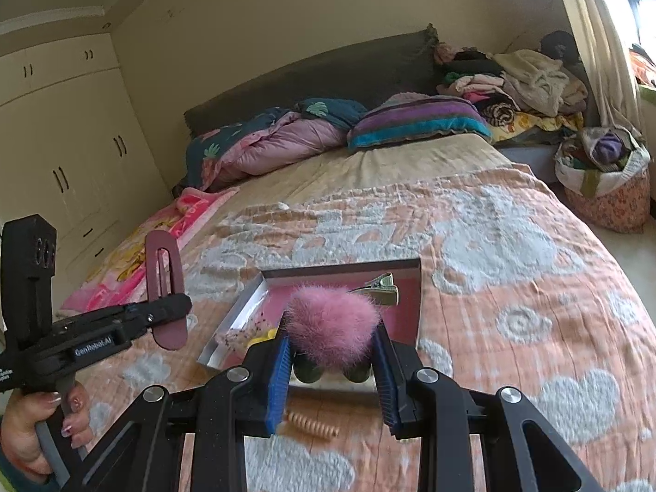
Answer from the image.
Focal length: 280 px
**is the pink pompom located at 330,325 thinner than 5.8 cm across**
yep

